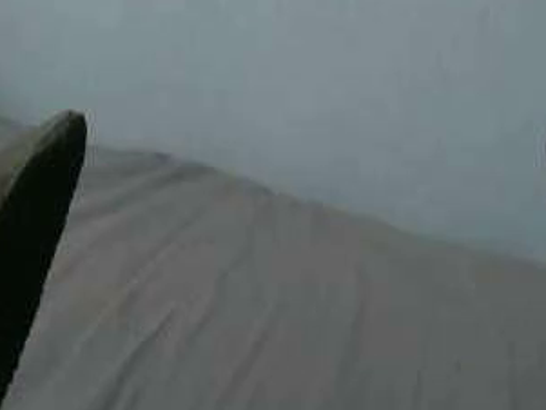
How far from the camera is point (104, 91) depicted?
2.524 feet

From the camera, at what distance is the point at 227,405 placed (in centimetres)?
42.7

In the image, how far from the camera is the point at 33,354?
0.448 metres

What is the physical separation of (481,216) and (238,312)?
0.918 ft

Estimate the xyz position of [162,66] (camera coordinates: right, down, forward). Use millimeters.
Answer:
(-138, -130, 724)

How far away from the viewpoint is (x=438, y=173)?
2.025 feet

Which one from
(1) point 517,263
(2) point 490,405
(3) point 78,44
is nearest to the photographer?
(2) point 490,405

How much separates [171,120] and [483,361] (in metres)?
0.427

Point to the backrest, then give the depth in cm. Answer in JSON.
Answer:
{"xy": [292, 11], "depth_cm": 63.8}

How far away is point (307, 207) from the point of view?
0.635 metres

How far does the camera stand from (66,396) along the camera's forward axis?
42.2 centimetres

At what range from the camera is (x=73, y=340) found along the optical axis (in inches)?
18.28

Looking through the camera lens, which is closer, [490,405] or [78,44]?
[490,405]

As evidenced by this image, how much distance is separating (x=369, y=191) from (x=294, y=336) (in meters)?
0.212

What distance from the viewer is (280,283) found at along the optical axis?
21.04 inches

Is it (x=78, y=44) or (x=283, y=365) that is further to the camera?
(x=78, y=44)

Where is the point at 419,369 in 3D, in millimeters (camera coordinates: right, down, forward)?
(114, 95, 465)

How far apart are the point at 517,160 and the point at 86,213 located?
43.5cm
